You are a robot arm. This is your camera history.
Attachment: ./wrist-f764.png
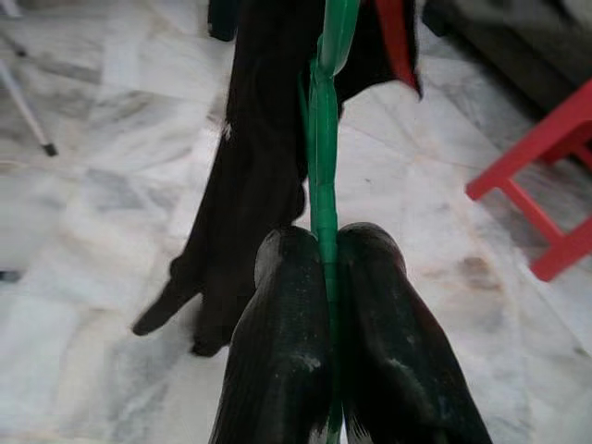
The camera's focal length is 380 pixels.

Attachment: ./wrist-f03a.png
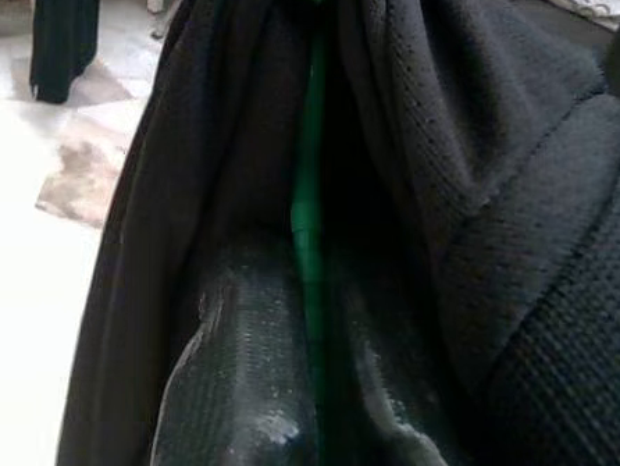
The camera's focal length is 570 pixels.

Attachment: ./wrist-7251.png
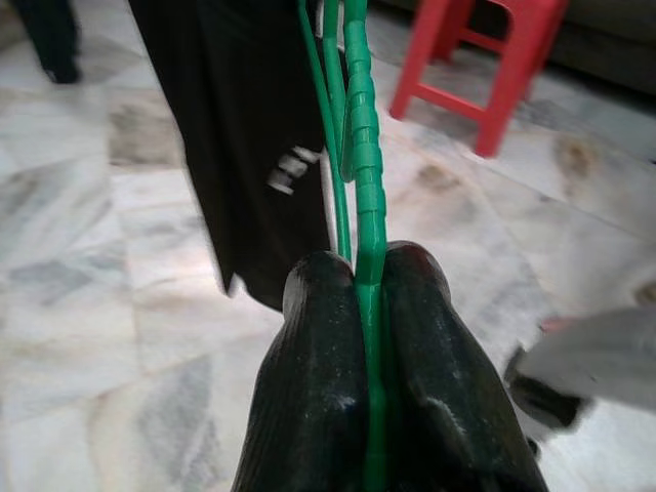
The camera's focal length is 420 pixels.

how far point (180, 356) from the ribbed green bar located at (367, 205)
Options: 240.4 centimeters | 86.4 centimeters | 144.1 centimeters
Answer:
86.4 centimeters
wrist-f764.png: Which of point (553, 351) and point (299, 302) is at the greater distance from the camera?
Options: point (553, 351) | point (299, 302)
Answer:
point (553, 351)
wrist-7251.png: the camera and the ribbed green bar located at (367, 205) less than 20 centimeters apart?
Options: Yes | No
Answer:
Yes
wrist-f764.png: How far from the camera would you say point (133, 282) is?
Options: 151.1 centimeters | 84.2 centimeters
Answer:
84.2 centimeters
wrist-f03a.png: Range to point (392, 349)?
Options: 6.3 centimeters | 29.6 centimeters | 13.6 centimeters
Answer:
6.3 centimeters
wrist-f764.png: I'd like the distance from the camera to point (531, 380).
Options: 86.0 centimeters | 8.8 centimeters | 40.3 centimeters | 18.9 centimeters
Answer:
86.0 centimeters
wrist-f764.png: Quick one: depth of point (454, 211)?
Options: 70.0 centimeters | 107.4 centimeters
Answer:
107.4 centimeters
